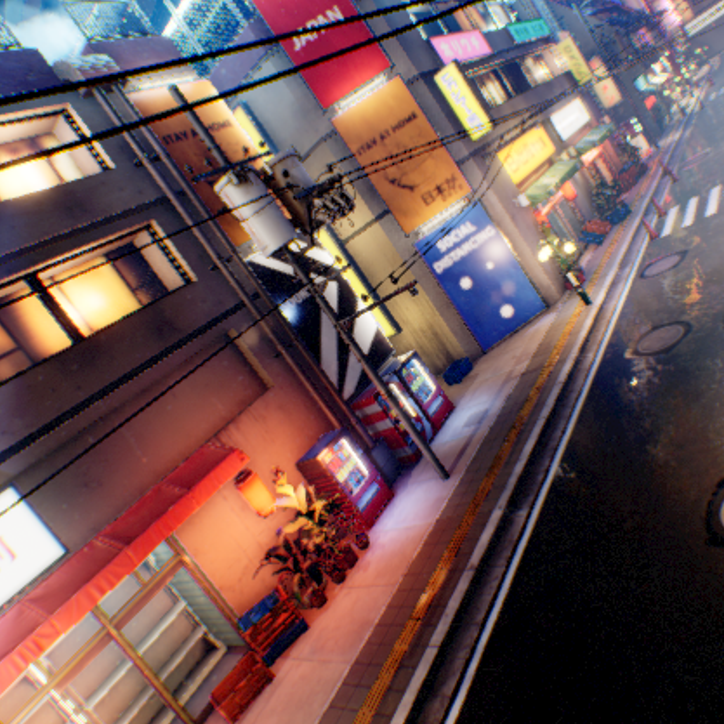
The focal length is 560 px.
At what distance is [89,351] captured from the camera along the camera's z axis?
10925 millimetres

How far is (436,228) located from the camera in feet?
57.7

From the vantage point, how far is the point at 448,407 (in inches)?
621

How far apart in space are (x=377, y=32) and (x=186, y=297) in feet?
35.5

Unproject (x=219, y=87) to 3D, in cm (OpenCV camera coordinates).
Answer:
(-475, -929, 1821)

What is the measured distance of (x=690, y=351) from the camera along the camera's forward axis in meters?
10.9

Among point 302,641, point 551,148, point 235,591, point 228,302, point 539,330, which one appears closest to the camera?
point 302,641

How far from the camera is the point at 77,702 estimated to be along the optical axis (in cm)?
1097

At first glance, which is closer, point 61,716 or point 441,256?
point 61,716

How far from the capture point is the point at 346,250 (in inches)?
741

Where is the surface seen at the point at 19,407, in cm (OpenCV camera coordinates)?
(-577, 70, 996)

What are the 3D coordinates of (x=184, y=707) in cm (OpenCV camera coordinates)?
(-302, 592, 1053)

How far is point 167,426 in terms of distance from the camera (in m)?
11.8

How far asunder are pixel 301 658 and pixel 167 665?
10.8ft

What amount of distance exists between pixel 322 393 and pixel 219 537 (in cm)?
416

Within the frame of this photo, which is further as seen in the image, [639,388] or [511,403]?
[511,403]

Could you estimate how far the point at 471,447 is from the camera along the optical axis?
13.1 m

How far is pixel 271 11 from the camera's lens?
16169 mm

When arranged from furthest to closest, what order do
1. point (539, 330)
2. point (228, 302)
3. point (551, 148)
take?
point (551, 148)
point (539, 330)
point (228, 302)

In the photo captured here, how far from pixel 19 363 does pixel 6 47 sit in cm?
674

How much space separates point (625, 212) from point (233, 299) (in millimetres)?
17765

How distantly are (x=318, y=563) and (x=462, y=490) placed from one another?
3.29 metres

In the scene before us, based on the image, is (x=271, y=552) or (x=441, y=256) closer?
(x=271, y=552)
